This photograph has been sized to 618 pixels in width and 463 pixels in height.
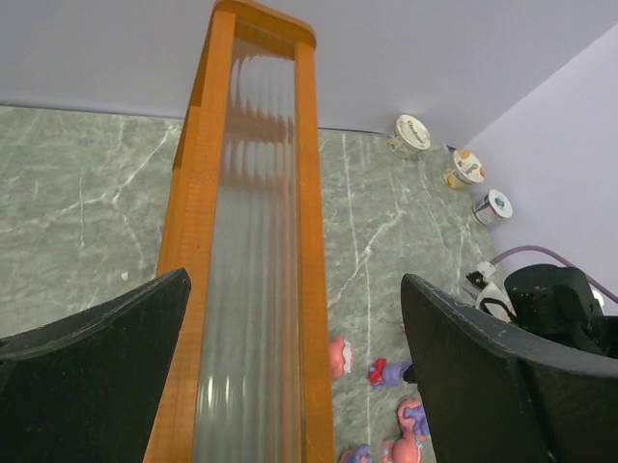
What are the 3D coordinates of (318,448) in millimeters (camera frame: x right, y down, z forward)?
(6, 130, 227)

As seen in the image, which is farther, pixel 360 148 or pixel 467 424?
pixel 360 148

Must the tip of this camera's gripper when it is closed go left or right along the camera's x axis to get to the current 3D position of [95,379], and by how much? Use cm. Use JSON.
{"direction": "left", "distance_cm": 4.3}

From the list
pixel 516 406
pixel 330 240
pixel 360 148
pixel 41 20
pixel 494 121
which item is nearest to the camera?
pixel 516 406

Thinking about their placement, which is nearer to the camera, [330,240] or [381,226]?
[330,240]

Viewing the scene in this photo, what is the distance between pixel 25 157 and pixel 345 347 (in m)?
0.511

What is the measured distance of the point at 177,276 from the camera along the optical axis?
13.9cm

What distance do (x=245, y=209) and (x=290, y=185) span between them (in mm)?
47

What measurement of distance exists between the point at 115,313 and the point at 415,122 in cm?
85.9

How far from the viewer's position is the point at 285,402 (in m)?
0.237

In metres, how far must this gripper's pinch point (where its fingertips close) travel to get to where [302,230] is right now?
0.145

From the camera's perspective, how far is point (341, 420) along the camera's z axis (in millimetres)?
541

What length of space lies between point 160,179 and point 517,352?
586 millimetres

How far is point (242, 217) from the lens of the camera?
0.285 meters

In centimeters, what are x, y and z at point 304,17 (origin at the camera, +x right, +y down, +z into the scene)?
(-0.5, -31.5, 54.6)

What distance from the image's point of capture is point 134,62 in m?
0.546

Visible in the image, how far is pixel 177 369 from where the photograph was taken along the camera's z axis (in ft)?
0.699

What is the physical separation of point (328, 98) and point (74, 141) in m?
0.444

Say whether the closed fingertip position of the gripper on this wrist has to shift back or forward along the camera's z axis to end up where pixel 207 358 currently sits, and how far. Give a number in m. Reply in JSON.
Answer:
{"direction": "forward", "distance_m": 0.079}

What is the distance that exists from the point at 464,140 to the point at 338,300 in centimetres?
61.0

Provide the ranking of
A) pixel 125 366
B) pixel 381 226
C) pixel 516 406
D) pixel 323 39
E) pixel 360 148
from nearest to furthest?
pixel 516 406 < pixel 125 366 < pixel 323 39 < pixel 381 226 < pixel 360 148

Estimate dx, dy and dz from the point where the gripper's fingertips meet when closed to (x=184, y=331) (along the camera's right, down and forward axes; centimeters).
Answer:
(-6.7, 4.0, 7.4)

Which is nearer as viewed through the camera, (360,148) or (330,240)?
(330,240)

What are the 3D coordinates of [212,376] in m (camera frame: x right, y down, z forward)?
(-0.057, 0.086, 0.226)

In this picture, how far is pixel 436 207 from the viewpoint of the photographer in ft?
2.782

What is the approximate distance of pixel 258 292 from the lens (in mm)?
263

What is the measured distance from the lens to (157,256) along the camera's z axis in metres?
0.530
